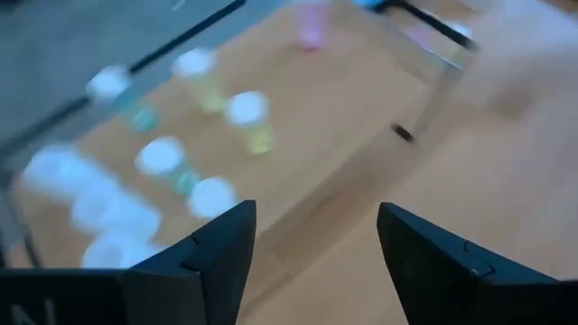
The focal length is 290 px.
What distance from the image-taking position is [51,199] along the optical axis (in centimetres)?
26.4

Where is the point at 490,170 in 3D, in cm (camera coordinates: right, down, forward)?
(27.1, 0.7, 39.4)

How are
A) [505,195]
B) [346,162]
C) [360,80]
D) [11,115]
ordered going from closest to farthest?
[346,162] → [360,80] → [505,195] → [11,115]

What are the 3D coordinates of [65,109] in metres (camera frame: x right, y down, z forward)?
(-1.254, -0.308, 1.602)

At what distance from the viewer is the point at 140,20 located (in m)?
1.880

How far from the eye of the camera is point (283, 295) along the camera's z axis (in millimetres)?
352

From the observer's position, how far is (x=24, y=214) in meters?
0.260

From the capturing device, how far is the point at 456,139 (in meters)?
0.416

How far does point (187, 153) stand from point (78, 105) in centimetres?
176.3

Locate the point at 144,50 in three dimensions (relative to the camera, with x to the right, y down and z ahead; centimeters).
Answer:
(-89.2, -70.0, 176.3)

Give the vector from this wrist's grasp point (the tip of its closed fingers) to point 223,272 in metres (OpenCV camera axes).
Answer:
(-0.027, 0.008, -0.036)

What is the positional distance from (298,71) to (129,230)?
0.211 m

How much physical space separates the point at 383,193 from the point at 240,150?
21.6 cm

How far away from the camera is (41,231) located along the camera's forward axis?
252 mm

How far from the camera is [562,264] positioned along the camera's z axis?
1.119 ft

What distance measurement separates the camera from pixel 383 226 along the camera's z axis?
0.340 ft

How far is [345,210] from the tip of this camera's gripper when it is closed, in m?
0.288

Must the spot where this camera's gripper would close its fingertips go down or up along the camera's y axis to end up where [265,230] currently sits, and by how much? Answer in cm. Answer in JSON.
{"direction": "down", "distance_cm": 3.4}

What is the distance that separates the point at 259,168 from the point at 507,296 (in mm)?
222

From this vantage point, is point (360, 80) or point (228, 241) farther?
point (360, 80)

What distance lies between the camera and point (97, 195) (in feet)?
0.642

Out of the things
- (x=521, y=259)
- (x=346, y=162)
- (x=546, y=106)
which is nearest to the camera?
(x=346, y=162)

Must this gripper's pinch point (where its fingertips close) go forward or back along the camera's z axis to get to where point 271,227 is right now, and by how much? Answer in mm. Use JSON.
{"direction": "forward", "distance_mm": 131}

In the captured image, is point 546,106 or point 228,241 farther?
point 546,106

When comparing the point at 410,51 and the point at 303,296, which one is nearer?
the point at 410,51

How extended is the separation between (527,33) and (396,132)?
11.79 inches

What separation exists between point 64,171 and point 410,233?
0.232 meters
